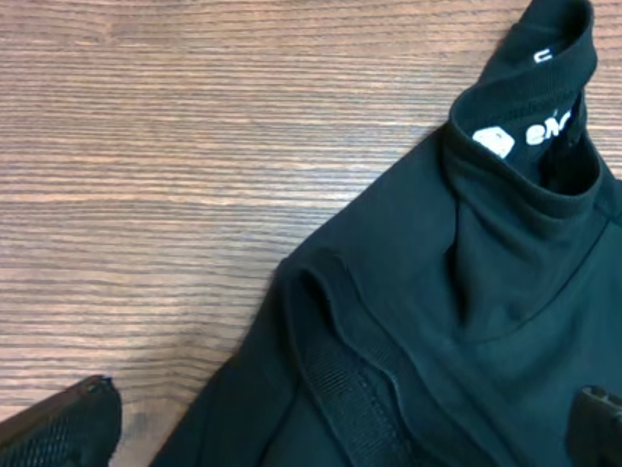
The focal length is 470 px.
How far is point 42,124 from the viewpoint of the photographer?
233 mm

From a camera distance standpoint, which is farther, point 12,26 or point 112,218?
point 12,26

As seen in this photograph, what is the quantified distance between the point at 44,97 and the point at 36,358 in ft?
0.402

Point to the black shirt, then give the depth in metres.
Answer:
(361, 396), 0.189 metres

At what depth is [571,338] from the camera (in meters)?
0.193

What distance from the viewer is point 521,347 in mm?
191

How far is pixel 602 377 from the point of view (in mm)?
188

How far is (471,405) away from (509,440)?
0.019 meters

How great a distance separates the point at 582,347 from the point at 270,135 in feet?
0.553

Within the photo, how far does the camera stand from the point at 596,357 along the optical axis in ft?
0.624

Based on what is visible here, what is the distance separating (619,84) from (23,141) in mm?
293

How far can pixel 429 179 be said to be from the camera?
0.706ft

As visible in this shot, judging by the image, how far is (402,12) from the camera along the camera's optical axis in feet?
0.795

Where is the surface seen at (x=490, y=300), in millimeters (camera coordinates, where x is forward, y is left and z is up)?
(194, -76, -29)

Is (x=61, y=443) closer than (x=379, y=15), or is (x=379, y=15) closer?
(x=61, y=443)

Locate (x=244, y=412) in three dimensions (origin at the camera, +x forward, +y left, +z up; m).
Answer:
(0.192, 0.027, -0.072)

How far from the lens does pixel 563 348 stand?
0.629ft

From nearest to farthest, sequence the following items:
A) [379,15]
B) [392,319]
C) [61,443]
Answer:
[61,443] < [392,319] < [379,15]
